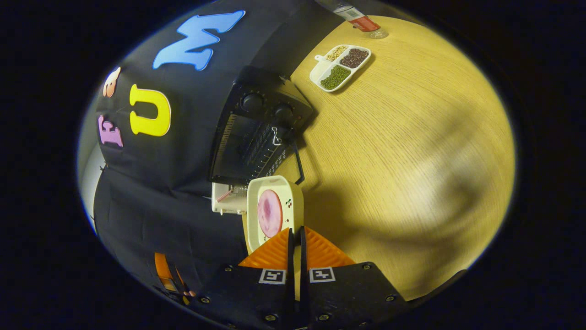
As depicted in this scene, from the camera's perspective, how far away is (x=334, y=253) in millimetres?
88

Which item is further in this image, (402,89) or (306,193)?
(306,193)

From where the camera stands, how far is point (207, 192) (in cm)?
84.4

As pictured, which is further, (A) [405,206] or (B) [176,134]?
(B) [176,134]

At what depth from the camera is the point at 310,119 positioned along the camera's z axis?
32.2 cm

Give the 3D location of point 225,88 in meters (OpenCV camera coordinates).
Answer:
(-0.276, -0.362, 0.459)

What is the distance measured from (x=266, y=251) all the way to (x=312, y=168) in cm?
22.0

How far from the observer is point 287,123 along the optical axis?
0.994ft

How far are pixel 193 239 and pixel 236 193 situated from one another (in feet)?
3.131

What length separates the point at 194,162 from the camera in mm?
678

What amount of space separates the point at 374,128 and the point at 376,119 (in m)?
0.016

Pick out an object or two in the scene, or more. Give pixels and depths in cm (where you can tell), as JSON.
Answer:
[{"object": "black electric oven", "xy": [256, 133]}, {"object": "cream tray", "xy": [294, 211], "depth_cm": 13.6}]

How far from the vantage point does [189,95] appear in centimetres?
42.1

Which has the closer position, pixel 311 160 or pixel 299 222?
pixel 299 222

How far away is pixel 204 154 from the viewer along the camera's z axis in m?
0.670

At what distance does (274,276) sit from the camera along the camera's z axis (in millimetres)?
58

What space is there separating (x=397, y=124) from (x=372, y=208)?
0.133m

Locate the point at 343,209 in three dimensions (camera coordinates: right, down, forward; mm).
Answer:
(76, 72, 212)
